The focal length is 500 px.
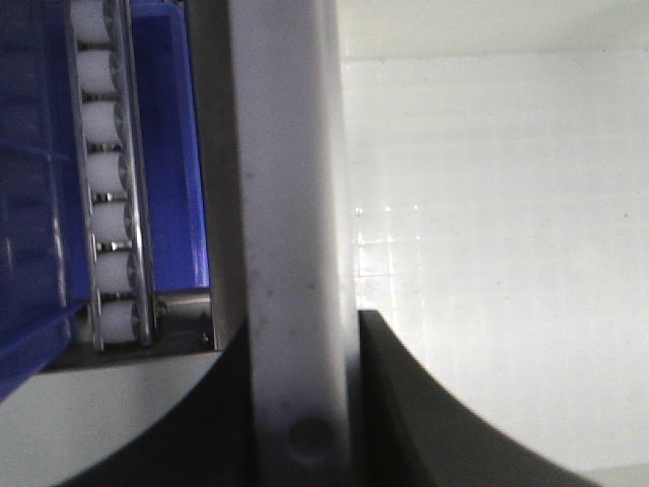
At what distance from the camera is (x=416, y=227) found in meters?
0.296

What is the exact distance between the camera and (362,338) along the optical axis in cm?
10.8

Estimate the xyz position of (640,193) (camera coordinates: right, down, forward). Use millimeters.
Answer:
(199, -19, 305)

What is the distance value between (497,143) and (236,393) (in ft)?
0.842

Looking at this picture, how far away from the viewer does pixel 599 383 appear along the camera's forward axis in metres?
0.308

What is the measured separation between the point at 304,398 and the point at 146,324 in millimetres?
308

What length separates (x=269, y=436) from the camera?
0.081m

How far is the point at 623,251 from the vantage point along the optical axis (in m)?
0.308

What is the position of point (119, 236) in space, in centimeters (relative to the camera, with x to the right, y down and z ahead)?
(-13.6, 0.8, 35.9)

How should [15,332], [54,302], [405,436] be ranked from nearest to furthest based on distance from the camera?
1. [405,436]
2. [15,332]
3. [54,302]

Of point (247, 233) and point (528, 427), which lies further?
point (528, 427)

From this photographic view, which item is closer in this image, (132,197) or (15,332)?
(15,332)

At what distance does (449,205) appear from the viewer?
29.0 centimetres

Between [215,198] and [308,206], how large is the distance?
296 mm

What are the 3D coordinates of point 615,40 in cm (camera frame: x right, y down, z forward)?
(18.1, -11.0, 30.1)

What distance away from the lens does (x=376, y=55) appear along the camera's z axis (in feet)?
0.982

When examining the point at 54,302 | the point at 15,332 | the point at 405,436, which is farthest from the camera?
the point at 54,302

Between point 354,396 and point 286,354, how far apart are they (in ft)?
0.078

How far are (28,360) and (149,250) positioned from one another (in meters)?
0.111

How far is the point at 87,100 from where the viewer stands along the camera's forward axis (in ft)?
1.172

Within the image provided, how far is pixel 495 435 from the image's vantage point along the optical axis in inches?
2.80
